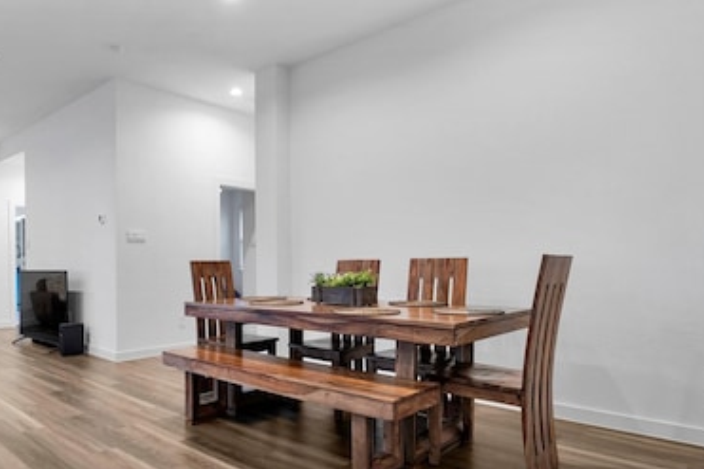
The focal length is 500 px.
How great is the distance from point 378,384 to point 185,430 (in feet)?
4.20

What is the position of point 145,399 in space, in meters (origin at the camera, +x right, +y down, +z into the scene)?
(-1.47, 1.17, 3.30)

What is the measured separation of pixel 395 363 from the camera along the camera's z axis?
2.59 meters

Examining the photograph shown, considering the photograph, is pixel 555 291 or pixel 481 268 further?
pixel 481 268

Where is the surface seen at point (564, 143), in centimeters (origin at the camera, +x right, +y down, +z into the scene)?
(126, -54, 336)

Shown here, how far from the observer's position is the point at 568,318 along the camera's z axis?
3.27 meters

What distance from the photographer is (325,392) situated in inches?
84.3

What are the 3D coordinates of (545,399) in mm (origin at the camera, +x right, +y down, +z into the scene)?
(853, 757, 2390)

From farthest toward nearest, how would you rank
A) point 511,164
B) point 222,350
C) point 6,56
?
point 6,56
point 511,164
point 222,350

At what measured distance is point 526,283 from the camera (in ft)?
11.2

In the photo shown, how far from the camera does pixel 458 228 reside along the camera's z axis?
371 centimetres

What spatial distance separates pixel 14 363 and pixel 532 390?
460 centimetres

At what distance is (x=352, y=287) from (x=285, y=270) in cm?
200

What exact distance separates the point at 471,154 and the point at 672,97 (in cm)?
111

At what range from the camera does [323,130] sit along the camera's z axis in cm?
451

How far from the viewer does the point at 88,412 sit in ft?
9.65

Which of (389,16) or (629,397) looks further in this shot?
(389,16)

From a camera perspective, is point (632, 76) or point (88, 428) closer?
point (88, 428)

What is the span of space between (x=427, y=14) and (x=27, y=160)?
551cm

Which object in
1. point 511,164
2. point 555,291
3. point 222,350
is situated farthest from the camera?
point 511,164

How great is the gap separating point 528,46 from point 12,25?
3.75 metres

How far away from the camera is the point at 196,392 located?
284cm

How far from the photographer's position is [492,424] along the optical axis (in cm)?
309
